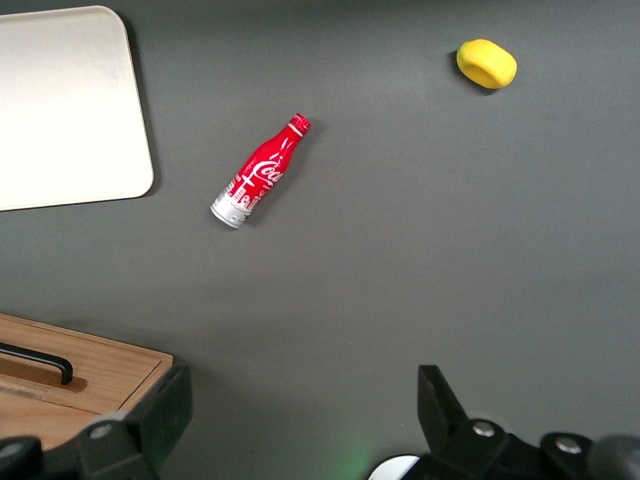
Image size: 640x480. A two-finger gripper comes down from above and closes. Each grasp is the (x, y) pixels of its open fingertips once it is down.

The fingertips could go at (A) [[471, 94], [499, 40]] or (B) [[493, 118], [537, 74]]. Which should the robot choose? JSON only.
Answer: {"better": "A", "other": "misses"}

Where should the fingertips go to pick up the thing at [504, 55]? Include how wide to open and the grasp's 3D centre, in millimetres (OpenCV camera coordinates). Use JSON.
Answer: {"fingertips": [[464, 90], [500, 40]], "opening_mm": 82, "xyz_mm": [226, -252, 550]}

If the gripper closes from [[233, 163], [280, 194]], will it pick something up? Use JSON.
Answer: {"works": true}

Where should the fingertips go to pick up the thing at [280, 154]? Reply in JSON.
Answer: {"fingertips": [[245, 152], [283, 185]]}

